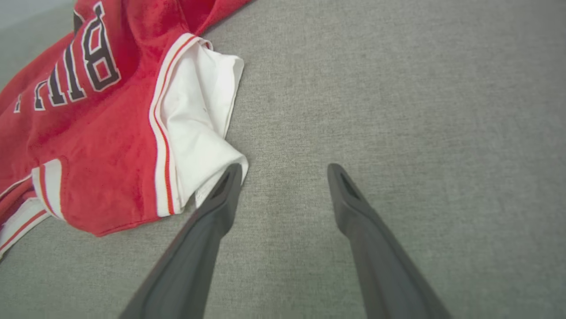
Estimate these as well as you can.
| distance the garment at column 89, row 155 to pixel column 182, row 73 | 10 centimetres |
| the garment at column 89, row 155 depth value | 16 centimetres |
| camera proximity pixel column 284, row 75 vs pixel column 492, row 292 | pixel column 492, row 292 |
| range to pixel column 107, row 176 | 16 centimetres |
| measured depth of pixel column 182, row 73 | 17 centimetres |
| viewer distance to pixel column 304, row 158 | 15 centimetres |
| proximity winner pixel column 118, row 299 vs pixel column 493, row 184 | pixel column 493, row 184 |
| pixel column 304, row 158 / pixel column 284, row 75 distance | 7 centimetres |
